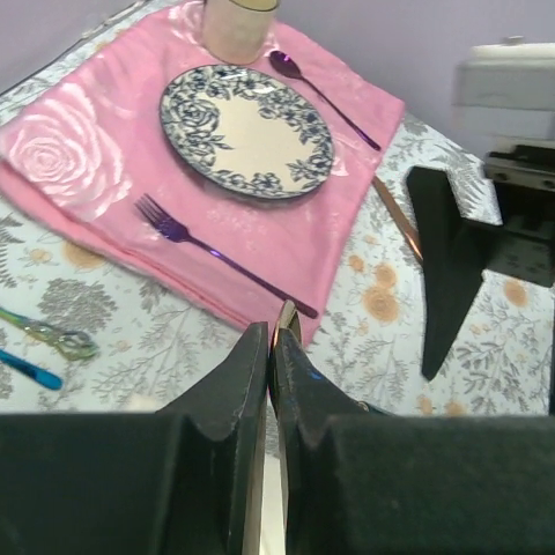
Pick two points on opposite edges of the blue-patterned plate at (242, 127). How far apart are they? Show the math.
Actual span: about 21.7 cm
Edges: (166, 87), (327, 176)
Span in pixels = sqrt((327 - 166)^2 + (176 - 87)^2) = 184 px
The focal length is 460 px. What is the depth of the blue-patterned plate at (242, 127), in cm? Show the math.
Depth = focal length * actual span / span in pixels = 460 * 21.7 / 184 = 54.2 cm
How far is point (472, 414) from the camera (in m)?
0.485
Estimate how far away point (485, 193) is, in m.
0.689
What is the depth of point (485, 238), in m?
0.244
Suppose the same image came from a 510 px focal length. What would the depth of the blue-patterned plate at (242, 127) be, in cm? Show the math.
Depth = focal length * actual span / span in pixels = 510 * 21.7 / 184 = 60.1 cm
